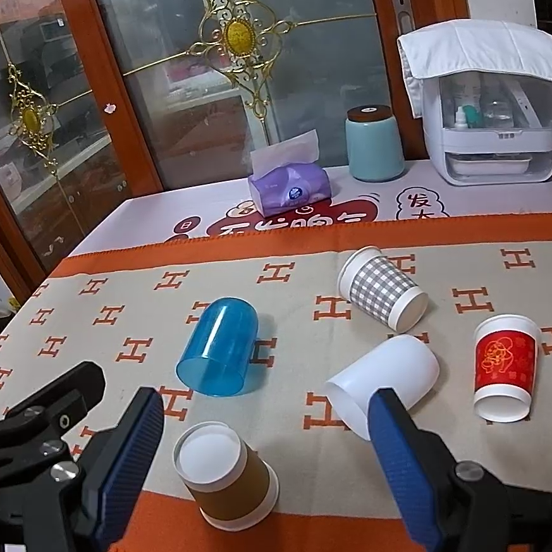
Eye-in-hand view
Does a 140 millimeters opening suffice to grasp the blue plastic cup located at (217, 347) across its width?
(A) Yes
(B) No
(A)
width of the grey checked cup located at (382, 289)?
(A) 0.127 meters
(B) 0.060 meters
(B)
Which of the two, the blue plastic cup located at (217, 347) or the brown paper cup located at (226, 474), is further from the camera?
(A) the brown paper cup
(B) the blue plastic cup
(B)
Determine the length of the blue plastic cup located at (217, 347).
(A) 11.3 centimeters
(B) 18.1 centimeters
(A)
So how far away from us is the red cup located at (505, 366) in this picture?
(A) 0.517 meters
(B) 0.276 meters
(B)
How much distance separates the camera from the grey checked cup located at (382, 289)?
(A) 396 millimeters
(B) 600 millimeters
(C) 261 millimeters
(A)
